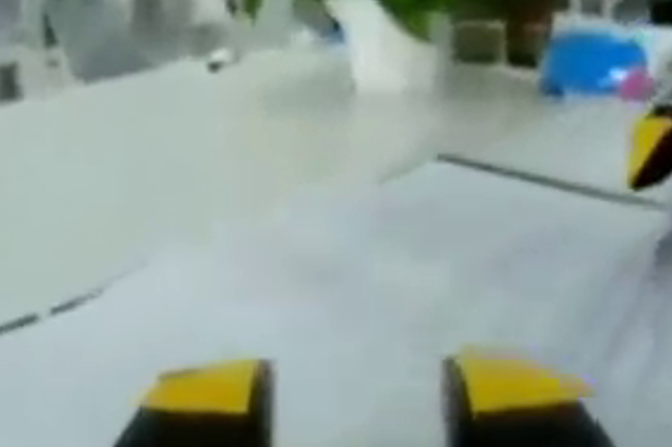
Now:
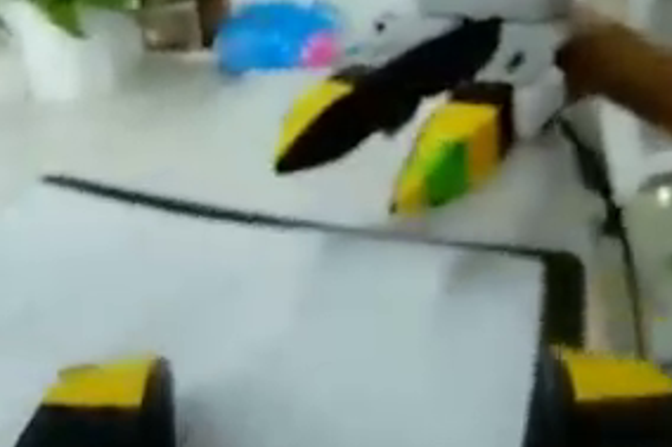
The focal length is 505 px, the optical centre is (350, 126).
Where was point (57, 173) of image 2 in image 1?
[452, 155]
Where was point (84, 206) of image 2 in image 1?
[493, 182]
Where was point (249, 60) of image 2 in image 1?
[571, 83]
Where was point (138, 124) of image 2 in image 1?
[491, 123]
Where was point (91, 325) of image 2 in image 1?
[565, 262]
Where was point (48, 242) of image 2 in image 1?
[481, 205]
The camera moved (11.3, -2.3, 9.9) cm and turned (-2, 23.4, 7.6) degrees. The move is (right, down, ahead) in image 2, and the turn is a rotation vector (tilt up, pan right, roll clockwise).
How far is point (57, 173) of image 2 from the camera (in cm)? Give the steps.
In image 1: (452, 155)
Lens distortion: too large to triangulate
Depth: about 30.5 cm
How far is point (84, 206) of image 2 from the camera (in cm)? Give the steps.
In image 1: (493, 182)
Lens distortion: too large to triangulate
Depth: about 25.9 cm
